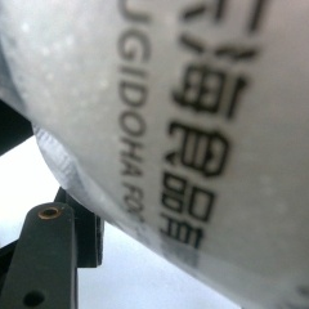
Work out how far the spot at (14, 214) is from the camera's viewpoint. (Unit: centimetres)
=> Looks like 27.2 centimetres.
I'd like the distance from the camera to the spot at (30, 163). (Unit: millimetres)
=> That's 315 millimetres.
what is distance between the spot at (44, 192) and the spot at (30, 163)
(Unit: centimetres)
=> They're about 5.5 centimetres apart.
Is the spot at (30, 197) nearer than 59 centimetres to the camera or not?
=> Yes
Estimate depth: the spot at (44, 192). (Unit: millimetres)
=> 280 millimetres or so.
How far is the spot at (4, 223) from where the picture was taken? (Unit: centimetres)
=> Estimated at 26.8 centimetres.
